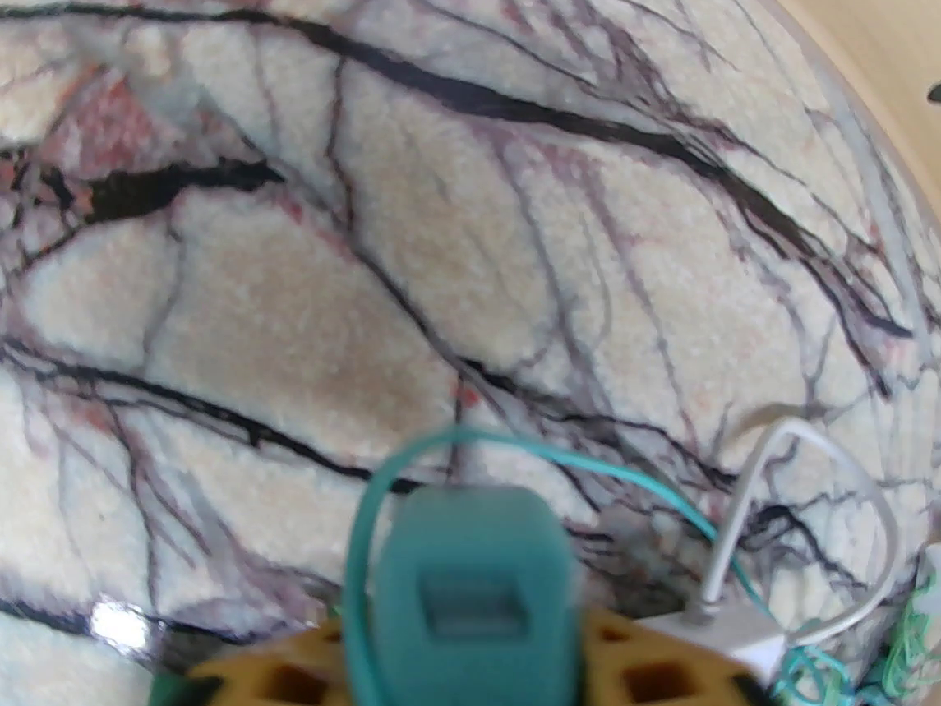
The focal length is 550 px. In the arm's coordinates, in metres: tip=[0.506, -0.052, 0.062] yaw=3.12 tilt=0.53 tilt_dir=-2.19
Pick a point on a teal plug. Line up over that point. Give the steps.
Teal plug: at (473, 565)
Going straight down, the gripper lands at: (452, 614)
Offset right in the picture: about -0.006 m (as if seen from straight overhead; perspective puts the point's pixel right of the landing spot)
Offset up in the picture: about 0.023 m
Picture right, in the arm's axes = (cos(yaw), sin(yaw)) = (cos(3.12), sin(3.12)) = (-1.000, 0.022)
Picture up, in the arm's axes = (-sin(yaw), cos(yaw)) = (-0.022, -1.000)
Move = offset right * picture right + offset up * picture up = -0.006 * (-1.000, 0.022) + 0.023 * (-0.022, -1.000) = (0.005, -0.023) m
Target = tip + move = (0.506, -0.052) + (0.005, -0.023) = (0.511, -0.075) m
Length of the move = sqrt(0.005^2 + (-0.023)^2) = 0.024 m
Lined up already (within 0.02 m)? 0.024 >= 0.02, so no
